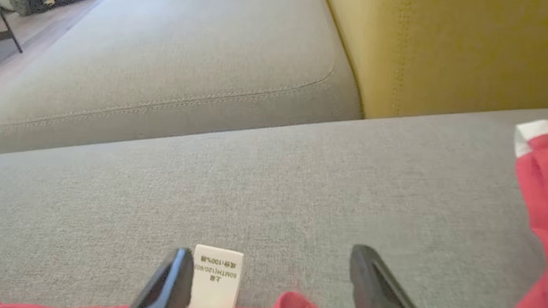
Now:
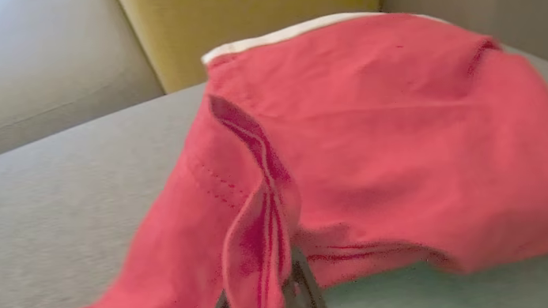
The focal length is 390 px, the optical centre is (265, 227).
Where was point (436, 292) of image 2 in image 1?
out of view
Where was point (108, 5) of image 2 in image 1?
out of view
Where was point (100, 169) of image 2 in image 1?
[333, 200]
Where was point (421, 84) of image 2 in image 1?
out of view
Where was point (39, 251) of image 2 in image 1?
[270, 282]
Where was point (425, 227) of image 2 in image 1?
out of view
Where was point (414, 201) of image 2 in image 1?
out of view
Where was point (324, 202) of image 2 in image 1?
out of view
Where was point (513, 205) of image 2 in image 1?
out of view
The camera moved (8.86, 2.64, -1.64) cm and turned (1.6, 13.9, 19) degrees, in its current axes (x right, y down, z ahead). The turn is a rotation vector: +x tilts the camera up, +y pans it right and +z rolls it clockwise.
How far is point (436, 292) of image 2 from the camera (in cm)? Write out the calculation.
In image 1: out of view, so can't triangulate
Estimated depth ≈ 15.6 cm
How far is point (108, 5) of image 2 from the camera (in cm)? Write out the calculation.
In image 1: out of view, so can't triangulate
Estimated depth ≈ 80.7 cm
